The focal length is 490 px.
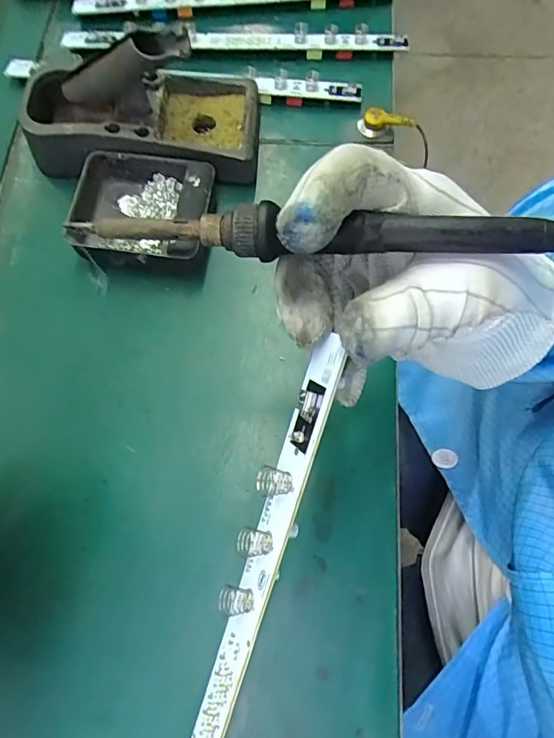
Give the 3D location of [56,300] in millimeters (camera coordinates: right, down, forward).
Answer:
(-153, -47, 343)

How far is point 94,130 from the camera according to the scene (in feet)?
1.14

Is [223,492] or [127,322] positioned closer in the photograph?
[223,492]

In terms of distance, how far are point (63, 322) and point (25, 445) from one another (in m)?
0.09

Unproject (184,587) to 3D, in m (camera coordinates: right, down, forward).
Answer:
(-0.055, 0.129, 0.293)

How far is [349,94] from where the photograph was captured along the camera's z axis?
0.40 m

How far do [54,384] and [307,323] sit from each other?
222 millimetres

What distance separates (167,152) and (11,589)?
0.30 meters

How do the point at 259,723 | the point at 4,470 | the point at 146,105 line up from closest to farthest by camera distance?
1. the point at 259,723
2. the point at 4,470
3. the point at 146,105

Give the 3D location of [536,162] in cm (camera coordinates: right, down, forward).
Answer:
(67.1, -53.4, 127.4)

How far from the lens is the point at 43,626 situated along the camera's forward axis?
11.27 inches

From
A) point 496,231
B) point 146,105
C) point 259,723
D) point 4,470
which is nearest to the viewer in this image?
point 496,231

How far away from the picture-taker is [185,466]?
1.022 ft

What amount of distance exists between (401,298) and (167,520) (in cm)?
20.7

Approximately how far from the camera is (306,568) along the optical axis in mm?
289

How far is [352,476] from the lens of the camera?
0.30 m

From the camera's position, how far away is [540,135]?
1323 mm

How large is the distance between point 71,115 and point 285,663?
1.399 ft

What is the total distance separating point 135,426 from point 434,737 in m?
0.30

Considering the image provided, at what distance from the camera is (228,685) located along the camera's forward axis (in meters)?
0.19

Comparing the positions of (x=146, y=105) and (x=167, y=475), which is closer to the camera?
(x=167, y=475)

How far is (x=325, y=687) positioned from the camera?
10.59 inches

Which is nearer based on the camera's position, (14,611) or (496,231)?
(496,231)
